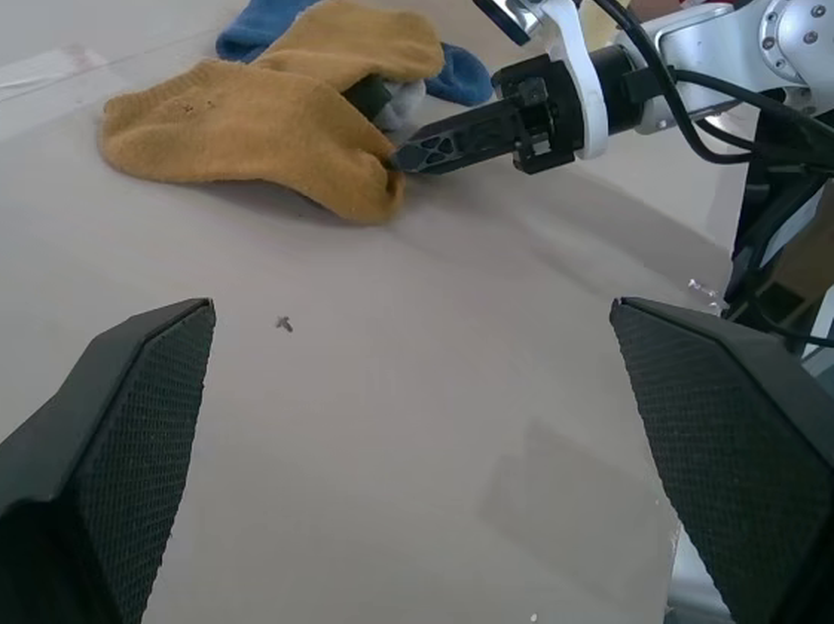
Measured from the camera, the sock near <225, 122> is 31.3 cm away.
